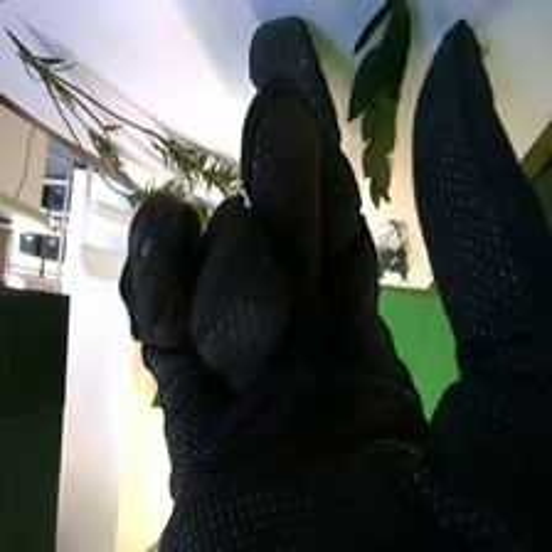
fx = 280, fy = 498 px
Prompt: Pixel [146, 523] — depth? Give it in m. Format: JSON
Response: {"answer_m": 3.19}

Prompt: Pixel [154, 432] — depth? Give it in m. Format: JSON
Response: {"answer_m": 3.23}

Prompt: Pixel [107, 464] — depth? Give it in m. Format: JSON
Response: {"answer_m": 2.88}

Prompt: Pixel [20, 361] — depth? Give it in m. Format: JSON
Response: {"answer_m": 0.60}

